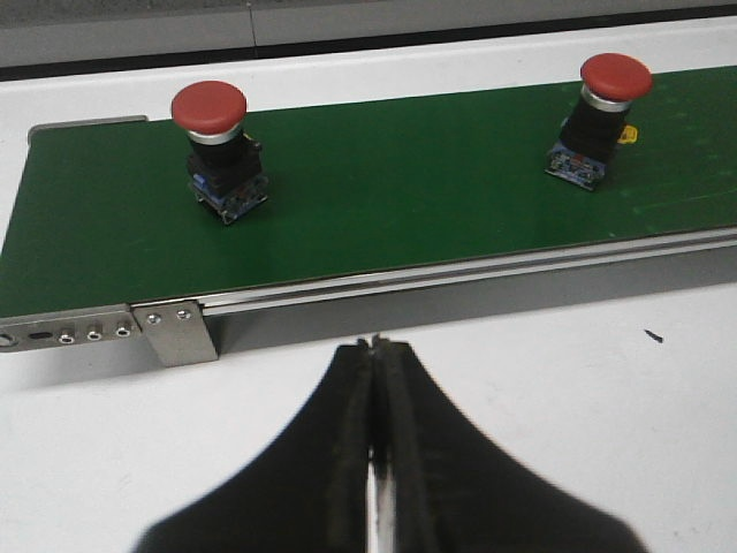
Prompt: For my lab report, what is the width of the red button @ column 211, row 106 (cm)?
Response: 3.6

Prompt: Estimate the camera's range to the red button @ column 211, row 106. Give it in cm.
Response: 28.3

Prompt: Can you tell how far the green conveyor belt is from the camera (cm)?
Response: 36.1

